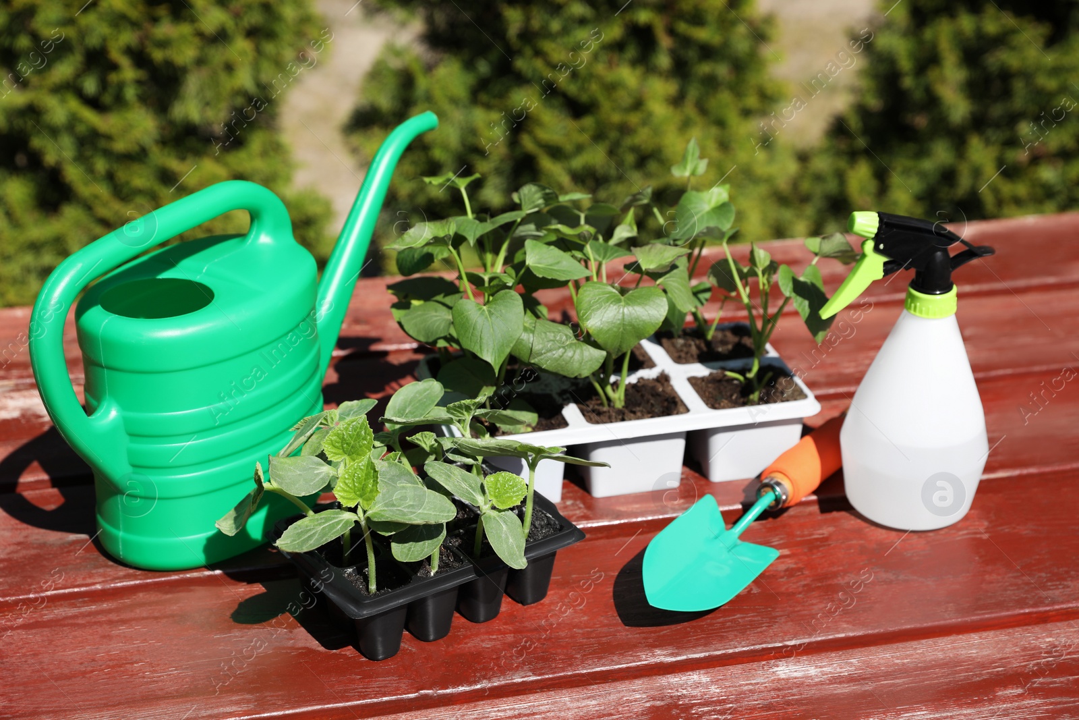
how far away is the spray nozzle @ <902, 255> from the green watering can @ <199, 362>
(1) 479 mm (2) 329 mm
1
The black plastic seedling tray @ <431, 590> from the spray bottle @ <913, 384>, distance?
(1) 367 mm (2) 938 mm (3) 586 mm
1
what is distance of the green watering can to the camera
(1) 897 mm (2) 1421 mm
1
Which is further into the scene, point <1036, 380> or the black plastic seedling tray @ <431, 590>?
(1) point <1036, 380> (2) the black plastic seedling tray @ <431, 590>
1
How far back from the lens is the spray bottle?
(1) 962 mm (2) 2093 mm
1
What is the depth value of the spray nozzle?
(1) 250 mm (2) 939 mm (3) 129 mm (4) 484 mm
2
